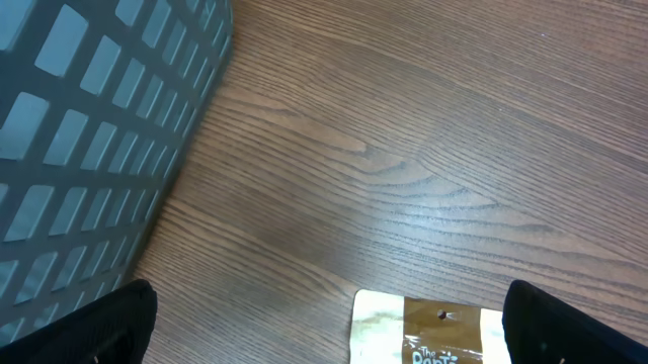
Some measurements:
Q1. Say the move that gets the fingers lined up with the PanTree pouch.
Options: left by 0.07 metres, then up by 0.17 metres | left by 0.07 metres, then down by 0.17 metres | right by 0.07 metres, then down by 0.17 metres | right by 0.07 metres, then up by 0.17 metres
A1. right by 0.07 metres, then down by 0.17 metres

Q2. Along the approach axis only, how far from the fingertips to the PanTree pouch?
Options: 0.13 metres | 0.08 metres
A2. 0.13 metres

